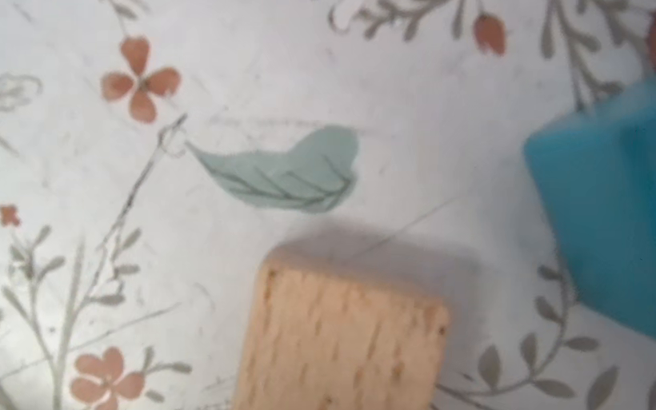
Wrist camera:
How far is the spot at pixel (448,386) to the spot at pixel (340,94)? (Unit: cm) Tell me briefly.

Best guess: 5.1 centimeters.

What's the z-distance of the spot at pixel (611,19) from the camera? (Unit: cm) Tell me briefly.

The depth is 9.3 centimeters.

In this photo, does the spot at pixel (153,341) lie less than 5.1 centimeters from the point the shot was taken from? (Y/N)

N.

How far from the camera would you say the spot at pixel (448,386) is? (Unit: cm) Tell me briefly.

9.4 centimeters from the camera.

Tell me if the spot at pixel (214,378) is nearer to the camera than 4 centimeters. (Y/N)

N.

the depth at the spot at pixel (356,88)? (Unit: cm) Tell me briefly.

Roughly 9.1 centimeters from the viewpoint.

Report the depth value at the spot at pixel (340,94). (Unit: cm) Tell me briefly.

Its depth is about 9.1 centimeters.

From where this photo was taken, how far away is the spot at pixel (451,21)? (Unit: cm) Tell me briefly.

Looks like 9.1 centimeters.

